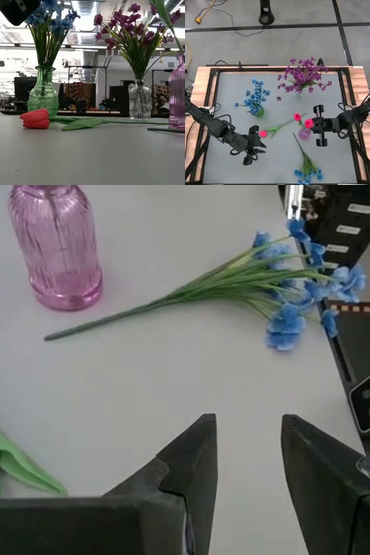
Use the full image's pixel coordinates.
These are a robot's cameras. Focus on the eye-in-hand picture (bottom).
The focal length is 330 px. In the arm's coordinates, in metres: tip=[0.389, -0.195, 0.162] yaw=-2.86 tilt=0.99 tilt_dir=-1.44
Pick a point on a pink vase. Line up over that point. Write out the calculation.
Pink vase: at (57, 247)
Spot straight below the gripper: (182, 527)
Gap right in the picture ≈ -0.124 m
Gap up in the picture ≈ 0.186 m
Picture right, in the arm's axes = (cos(yaw), sin(yaw)) = (cos(-2.86), sin(-2.86)) = (-0.961, -0.278)
Picture up, in the arm's axes = (-sin(yaw), cos(yaw)) = (0.278, -0.961)
Move = gap right × picture right + gap up × picture up = -0.124 × (-0.961, -0.278) + 0.186 × (0.278, -0.961) = (0.171, -0.144) m
New position = tip + move = (0.389, -0.195) + (0.171, -0.144) = (0.560, -0.339) m
Length of the move = √(0.171² + (-0.144)²) = 0.224 m
Already lined up (within 0.02 m)? 0.224 ≥ 0.02, so no
